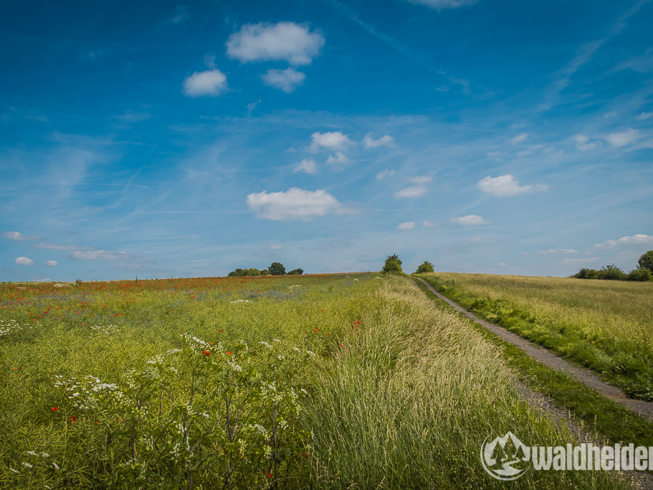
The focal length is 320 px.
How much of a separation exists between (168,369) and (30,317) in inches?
424

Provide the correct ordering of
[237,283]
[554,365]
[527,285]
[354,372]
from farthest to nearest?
[527,285] > [237,283] > [554,365] > [354,372]

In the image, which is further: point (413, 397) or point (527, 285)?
point (527, 285)

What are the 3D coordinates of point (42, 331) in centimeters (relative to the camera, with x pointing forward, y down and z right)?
(757, 218, -707)

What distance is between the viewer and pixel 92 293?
65.6 feet

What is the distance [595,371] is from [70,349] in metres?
12.9

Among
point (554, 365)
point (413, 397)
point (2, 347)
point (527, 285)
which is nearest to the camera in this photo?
point (413, 397)

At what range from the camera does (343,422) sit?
3.99m

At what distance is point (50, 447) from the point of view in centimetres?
321

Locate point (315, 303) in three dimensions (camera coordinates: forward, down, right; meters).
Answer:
(12.78, 2.39, -0.49)

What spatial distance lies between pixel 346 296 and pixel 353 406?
37.9ft

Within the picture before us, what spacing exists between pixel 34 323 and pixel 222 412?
893cm

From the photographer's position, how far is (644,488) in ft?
14.2

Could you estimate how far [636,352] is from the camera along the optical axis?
365 inches

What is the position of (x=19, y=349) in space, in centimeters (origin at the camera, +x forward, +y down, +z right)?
(591, 206, -598)

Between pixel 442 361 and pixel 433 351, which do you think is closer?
pixel 442 361

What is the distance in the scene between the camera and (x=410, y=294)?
17700 millimetres

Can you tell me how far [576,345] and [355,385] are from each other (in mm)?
9638

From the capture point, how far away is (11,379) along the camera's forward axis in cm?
457

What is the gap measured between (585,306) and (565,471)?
62.1ft

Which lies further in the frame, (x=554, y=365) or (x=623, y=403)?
(x=554, y=365)

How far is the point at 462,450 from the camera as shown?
345 cm

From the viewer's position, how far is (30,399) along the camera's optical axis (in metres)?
4.14
